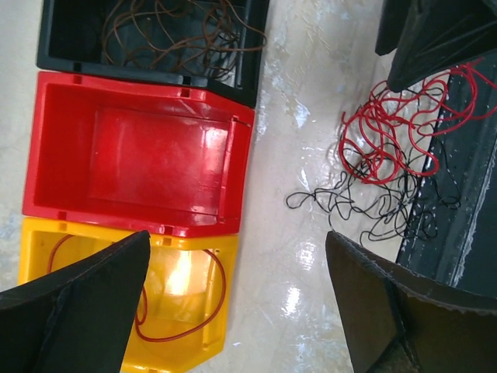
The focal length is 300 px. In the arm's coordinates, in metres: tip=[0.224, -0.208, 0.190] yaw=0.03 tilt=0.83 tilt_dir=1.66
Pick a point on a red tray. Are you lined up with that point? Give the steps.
Red tray: pixel (128, 155)
Going straight down, the gripper lands at: (252, 209)
Offset right in the image ≈ -0.131 m
Offset up in the image ≈ 0.056 m
Image right, in the arm's axes = (cos(yaw), sin(yaw)) = (cos(0.03), sin(0.03)) = (1.000, 0.030)
Image up, in the arm's axes = (-sin(yaw), cos(yaw)) = (-0.030, 1.000)
Move = offset right × image right + offset up × image up = -0.131 × (1.000, 0.030) + 0.056 × (-0.030, 1.000) = (-0.133, 0.052) m
Target = tip + move = (0.224, -0.208) + (-0.133, 0.052) = (0.091, -0.156) m
Distance to move = √((-0.133)² + 0.052²) = 0.143 m
Lined up (within 0.02 m)? 0.143 ≥ 0.02, so no
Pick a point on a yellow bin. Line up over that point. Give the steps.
Yellow bin: pixel (183, 283)
Going straight down, the gripper lands at: (252, 209)
Offset right in the image ≈ -0.073 m
Offset up in the image ≈ -0.080 m
Image right, in the arm's axes = (cos(yaw), sin(yaw)) = (cos(0.03), sin(0.03)) = (1.000, 0.030)
Image up, in the arm's axes = (-sin(yaw), cos(yaw)) = (-0.030, 1.000)
Move = offset right × image right + offset up × image up = -0.073 × (1.000, 0.030) + (-0.080) × (-0.030, 1.000) = (-0.071, -0.082) m
Target = tip + move = (0.224, -0.208) + (-0.071, -0.082) = (0.153, -0.290) m
Distance to move = √((-0.071)² + (-0.082)²) = 0.108 m
Already lined up (within 0.02 m)? 0.108 ≥ 0.02, so no
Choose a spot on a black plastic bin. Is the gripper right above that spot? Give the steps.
Black plastic bin: pixel (76, 26)
Going straight down, the gripper lands at: (252, 209)
Offset right in the image ≈ -0.156 m
Offset up in the image ≈ 0.167 m
Image right, in the arm's axes = (cos(yaw), sin(yaw)) = (cos(0.03), sin(0.03)) = (1.000, 0.030)
Image up, in the arm's axes = (-sin(yaw), cos(yaw)) = (-0.030, 1.000)
Move = offset right × image right + offset up × image up = -0.156 × (1.000, 0.030) + 0.167 × (-0.030, 1.000) = (-0.161, 0.162) m
Target = tip + move = (0.224, -0.208) + (-0.161, 0.162) = (0.063, -0.046) m
Distance to move = √((-0.161)² + 0.162²) = 0.228 m
Lined up (within 0.02 m)? 0.228 ≥ 0.02, so no
